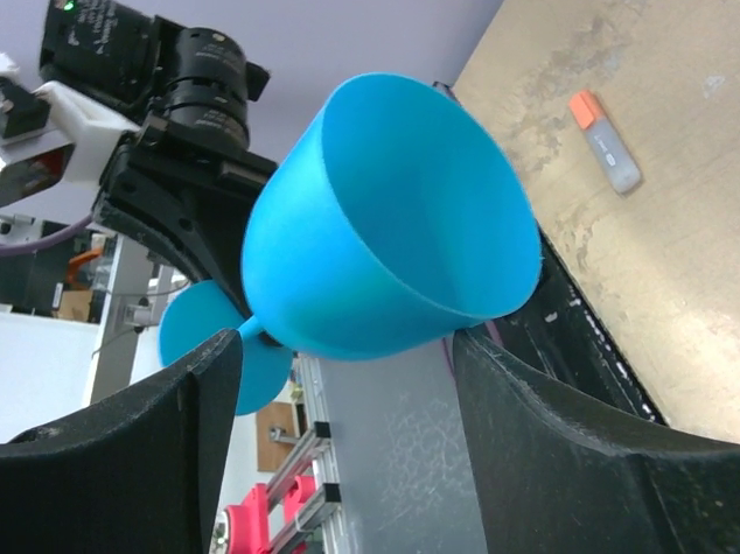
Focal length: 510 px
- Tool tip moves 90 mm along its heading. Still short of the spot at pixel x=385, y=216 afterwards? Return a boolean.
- false
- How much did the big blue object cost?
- Can't tell from the photo
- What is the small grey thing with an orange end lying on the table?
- A marker or highlighter
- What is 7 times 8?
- 56
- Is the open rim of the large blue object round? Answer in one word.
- Yes
